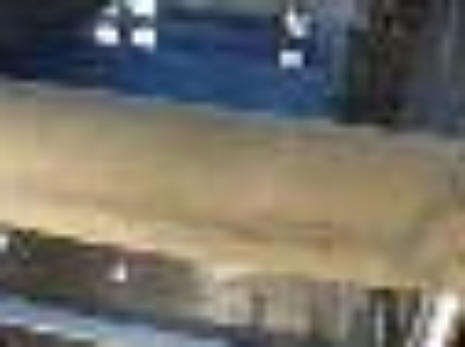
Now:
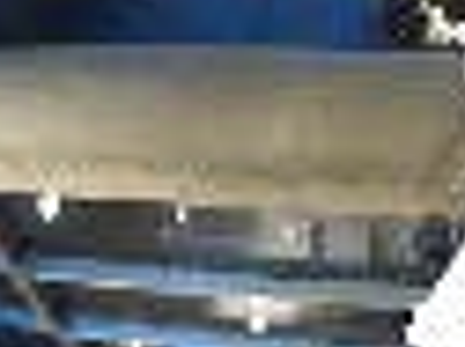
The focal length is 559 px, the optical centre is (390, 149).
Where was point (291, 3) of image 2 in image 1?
[258, 78]
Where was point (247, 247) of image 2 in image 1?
[184, 308]
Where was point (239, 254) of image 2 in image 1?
[176, 315]
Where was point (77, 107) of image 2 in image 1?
[59, 144]
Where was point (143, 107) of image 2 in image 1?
[126, 152]
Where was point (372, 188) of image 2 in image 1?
[343, 255]
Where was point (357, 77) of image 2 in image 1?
[336, 147]
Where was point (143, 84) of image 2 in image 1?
[128, 131]
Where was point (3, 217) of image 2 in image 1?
out of view
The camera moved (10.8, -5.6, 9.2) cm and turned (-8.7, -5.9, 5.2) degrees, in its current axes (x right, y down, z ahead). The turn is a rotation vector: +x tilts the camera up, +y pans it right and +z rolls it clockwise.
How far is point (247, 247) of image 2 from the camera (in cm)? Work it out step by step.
Match in image 1: (184, 308)
Lens distortion: too large to triangulate
Estimated depth ≈ 348.0 cm
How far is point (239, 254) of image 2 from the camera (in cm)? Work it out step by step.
Match in image 1: (176, 315)
Lens distortion: too large to triangulate
Estimated depth ≈ 351.0 cm
